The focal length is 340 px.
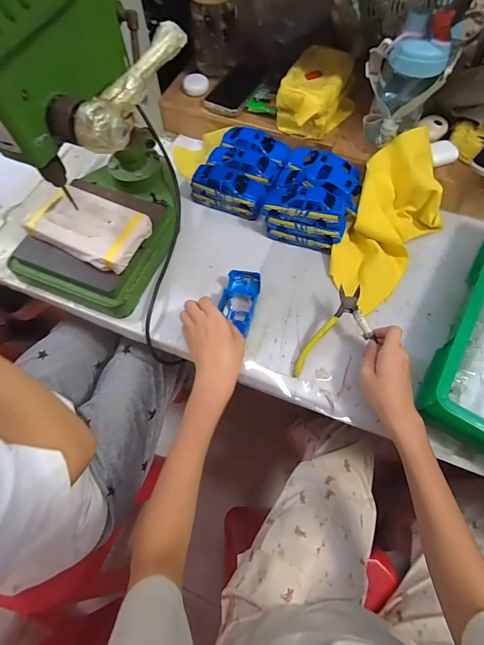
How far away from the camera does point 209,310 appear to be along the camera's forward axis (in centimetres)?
44.6

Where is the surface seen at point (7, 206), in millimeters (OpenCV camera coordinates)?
(-442, -219, 641)

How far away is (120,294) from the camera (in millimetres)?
517

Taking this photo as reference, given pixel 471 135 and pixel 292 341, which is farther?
pixel 471 135

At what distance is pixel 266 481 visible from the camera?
3.747 ft

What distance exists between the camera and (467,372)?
1.488ft

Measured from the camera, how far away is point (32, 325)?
1.38 m

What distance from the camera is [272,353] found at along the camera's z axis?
513mm

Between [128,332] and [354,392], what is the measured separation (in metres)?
0.35

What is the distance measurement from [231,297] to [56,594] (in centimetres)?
65.4

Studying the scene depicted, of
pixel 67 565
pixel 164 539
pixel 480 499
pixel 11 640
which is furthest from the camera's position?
pixel 11 640

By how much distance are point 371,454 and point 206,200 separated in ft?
1.89

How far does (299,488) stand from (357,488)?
103 mm

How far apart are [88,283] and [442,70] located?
599 millimetres

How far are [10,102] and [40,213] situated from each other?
0.22 meters

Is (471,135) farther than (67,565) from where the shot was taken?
Yes

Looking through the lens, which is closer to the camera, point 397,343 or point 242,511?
point 397,343

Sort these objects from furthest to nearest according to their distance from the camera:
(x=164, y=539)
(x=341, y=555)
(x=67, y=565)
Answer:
1. (x=341, y=555)
2. (x=67, y=565)
3. (x=164, y=539)

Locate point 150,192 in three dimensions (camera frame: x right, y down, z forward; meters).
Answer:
(-0.159, -0.226, 0.592)

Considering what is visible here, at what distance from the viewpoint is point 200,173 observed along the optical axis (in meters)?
0.60

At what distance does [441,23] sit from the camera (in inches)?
18.75

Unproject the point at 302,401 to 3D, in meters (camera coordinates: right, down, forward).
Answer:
(0.087, 0.114, 0.488)

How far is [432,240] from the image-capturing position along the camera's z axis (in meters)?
0.59
